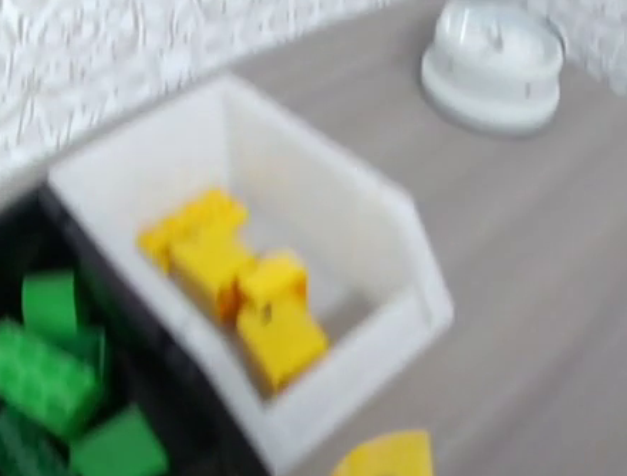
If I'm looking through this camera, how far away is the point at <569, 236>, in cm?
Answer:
36.5 centimetres.
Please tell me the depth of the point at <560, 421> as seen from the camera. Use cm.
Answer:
28.2 centimetres.
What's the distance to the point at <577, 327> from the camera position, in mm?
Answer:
320 millimetres.
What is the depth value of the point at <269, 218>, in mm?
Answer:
365 millimetres.
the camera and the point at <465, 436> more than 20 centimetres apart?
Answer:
Yes.
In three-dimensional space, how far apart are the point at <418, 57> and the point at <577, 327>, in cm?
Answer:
28.0 centimetres.
